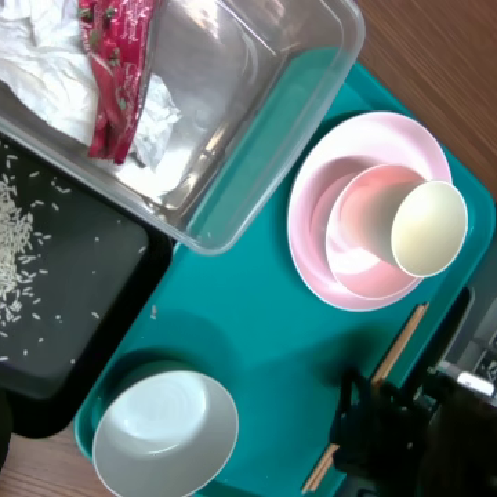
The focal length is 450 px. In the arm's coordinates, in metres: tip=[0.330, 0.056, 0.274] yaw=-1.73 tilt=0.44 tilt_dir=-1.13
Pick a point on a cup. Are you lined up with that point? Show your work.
Cup: at (405, 213)
Where the gripper would land: (94, 221)
Offset right in the image ≈ 0.219 m
Offset up in the image ≈ 0.010 m
Image right, in the arm's axes = (cos(yaw), sin(yaw)) = (cos(-1.73), sin(-1.73)) = (-0.159, -0.987)
Image up, in the arm's axes = (-sin(yaw), cos(yaw)) = (0.987, -0.159)
Move = offset right × image right + offset up × image up = 0.219 × (-0.159, -0.987) + 0.010 × (0.987, -0.159) = (-0.025, -0.218) m
Goal = tip + move = (0.330, 0.056) + (-0.025, -0.218) = (0.305, -0.162) m
Length of the move = √((-0.025)² + (-0.218)²) = 0.219 m
Lined up (within 0.02 m)? 0.219 ≥ 0.02, so no
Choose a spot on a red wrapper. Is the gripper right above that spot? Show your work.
Red wrapper: at (116, 20)
Where the gripper would land: (94, 221)
Offset right in the image ≈ 0.015 m
Offset up in the image ≈ 0.135 m
Image right, in the arm's axes = (cos(yaw), sin(yaw)) = (cos(-1.73), sin(-1.73)) = (-0.159, -0.987)
Image up, in the arm's axes = (-sin(yaw), cos(yaw)) = (0.987, -0.159)
Move = offset right × image right + offset up × image up = 0.015 × (-0.159, -0.987) + 0.135 × (0.987, -0.159) = (0.131, -0.036) m
Goal = tip + move = (0.330, 0.056) + (0.131, -0.036) = (0.461, 0.020) m
Length of the move = √(0.131² + (-0.036)²) = 0.136 m
Lined up (within 0.02 m)? 0.136 ≥ 0.02, so no
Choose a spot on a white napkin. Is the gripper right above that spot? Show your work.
White napkin: at (8, 40)
Where the gripper would land: (94, 221)
Offset right in the image ≈ -0.049 m
Offset up in the image ≈ 0.121 m
Image right, in the arm's axes = (cos(yaw), sin(yaw)) = (cos(-1.73), sin(-1.73)) = (-0.159, -0.987)
Image up, in the arm's axes = (-sin(yaw), cos(yaw)) = (0.987, -0.159)
Move = offset right × image right + offset up × image up = -0.049 × (-0.159, -0.987) + 0.121 × (0.987, -0.159) = (0.127, 0.029) m
Goal = tip + move = (0.330, 0.056) + (0.127, 0.029) = (0.457, 0.085) m
Length of the move = √(0.127² + 0.029²) = 0.130 m
Lined up (within 0.02 m)? 0.130 ≥ 0.02, so no
